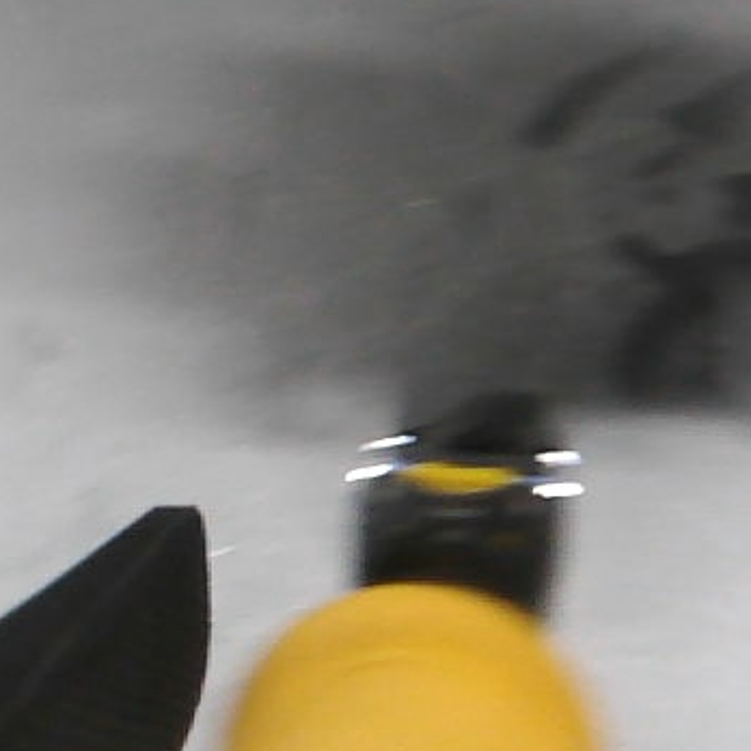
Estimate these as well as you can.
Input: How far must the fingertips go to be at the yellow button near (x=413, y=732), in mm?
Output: approximately 28 millimetres
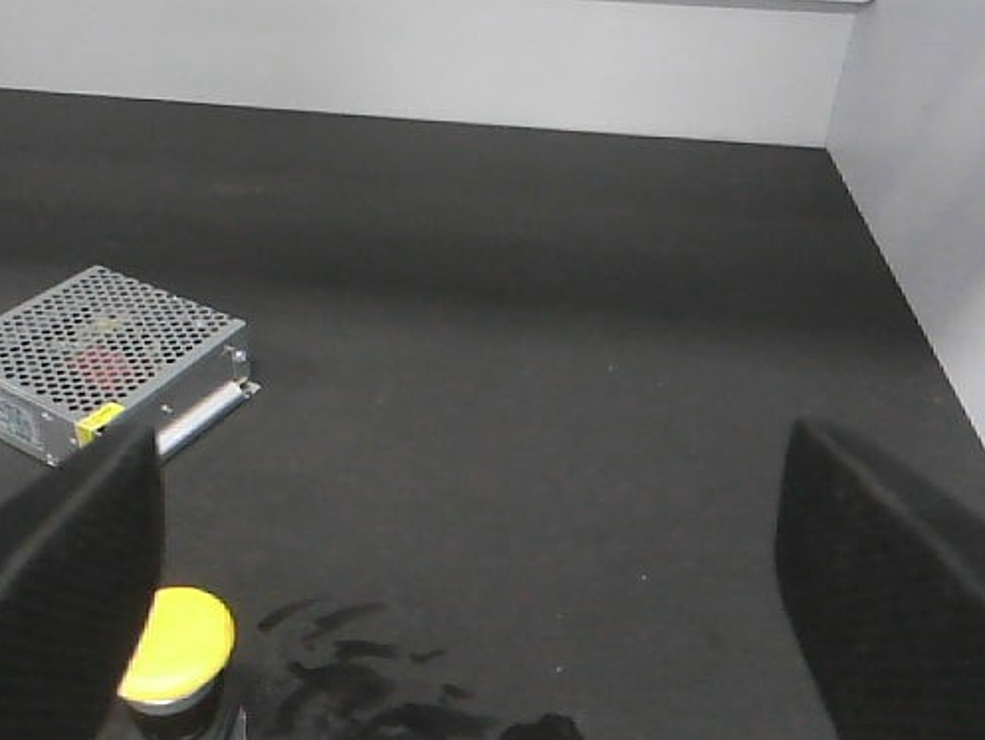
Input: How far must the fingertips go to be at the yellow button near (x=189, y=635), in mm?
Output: approximately 210 millimetres
